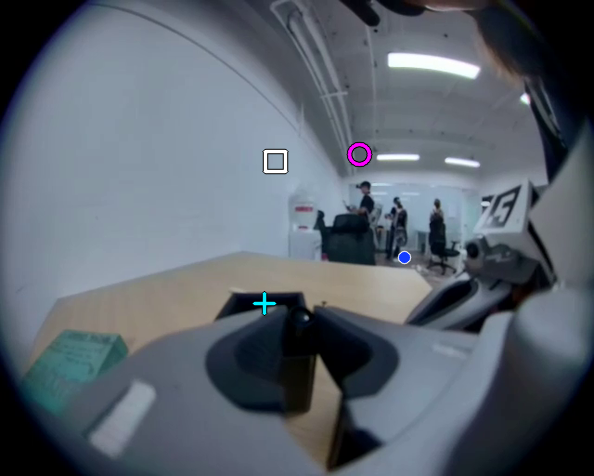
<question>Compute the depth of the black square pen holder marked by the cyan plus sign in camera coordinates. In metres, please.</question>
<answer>About 0.16m.</answer>
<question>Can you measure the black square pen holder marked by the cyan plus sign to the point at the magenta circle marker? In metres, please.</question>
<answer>About 5.52m.</answer>
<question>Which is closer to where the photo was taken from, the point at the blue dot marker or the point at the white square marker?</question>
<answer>The point at the white square marker.</answer>
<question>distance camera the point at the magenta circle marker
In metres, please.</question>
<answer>About 4.24m.</answer>
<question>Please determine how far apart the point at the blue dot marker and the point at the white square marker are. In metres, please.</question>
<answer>About 3.80m.</answer>
